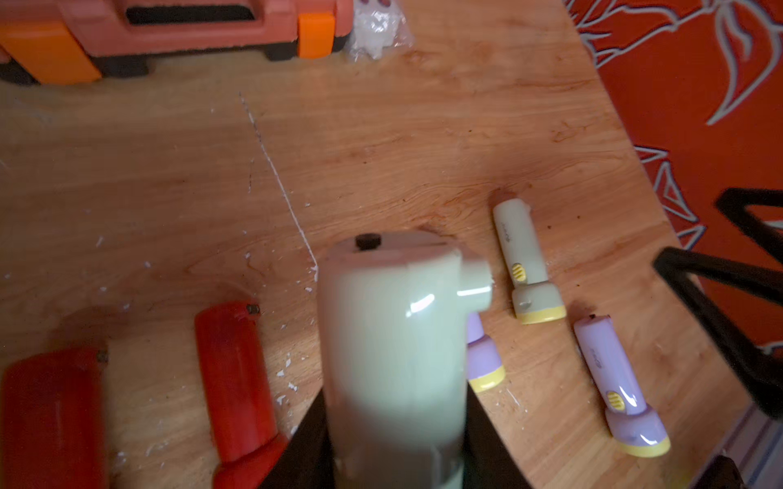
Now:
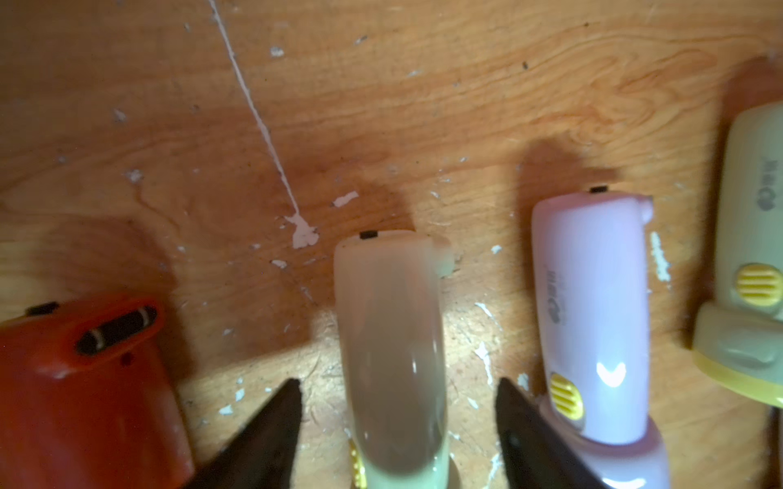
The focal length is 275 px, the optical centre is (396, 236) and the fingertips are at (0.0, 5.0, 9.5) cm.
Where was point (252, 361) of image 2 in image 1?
[295, 342]
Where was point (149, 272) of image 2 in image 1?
[249, 298]
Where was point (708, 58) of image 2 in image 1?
[477, 191]
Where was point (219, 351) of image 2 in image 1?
[279, 338]
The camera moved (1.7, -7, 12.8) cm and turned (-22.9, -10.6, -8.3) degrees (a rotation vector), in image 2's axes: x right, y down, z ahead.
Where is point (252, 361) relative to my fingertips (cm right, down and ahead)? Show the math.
Match in image 1: (295, 342)
Lens distortion: small
With the camera's turn undone = (295, 342) rotated by (22.9, 10.6, 8.3) degrees = (349, 215)
Disparity in y = 215 - 361 = -146 px
Pixels from centre = 215 - 236 = -21 px
Depth = (focal length * move down - pixels from centre * move ahead) / disparity = (275 * (-7) - (-21) * 12.8) / (-146) = (-1925 - (-268.8)) / (-146) = -1656.2 / (-146) = 11.3 cm
Right of the camera: about -5.9 cm
Down from the camera: about 4.8 cm
Offset = (right, down, depth) - fingertips = (-5.9, 4.8, 11.3) - (0.0, 5.0, 9.5) = (-5.9, -0.2, 1.8) cm
Between the fingers? no
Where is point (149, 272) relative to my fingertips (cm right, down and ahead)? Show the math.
Match in image 1: (249, 298)
Lens distortion: small
With the camera's turn undone = (249, 298) rotated by (22.9, 10.6, 8.3) degrees = (310, 169)
Disparity in x = 310 - 149 = 161 px
Pixels from centre = 310 - 396 = -86 px
Depth = (focal length * move right - pixels from centre * move ahead) / disparity = (275 * 1.7 - (-86) * 12.8) / 161 = (467.5 - (-1100.8)) / 161 = 1568.3 / 161 = 9.7 cm
Right of the camera = (x - centre x) * depth / focal length = (149 - 396) * 9.7 / 275 = -8.7 cm
Down from the camera = (y - centre y) * depth / focal length = (272 - 236) * 9.7 / 275 = 1.3 cm
Offset = (right, down, depth) - fingertips = (-8.7, 1.3, 9.7) - (0.0, 5.0, 9.5) = (-8.7, -3.7, 0.2) cm
Between the fingers? no
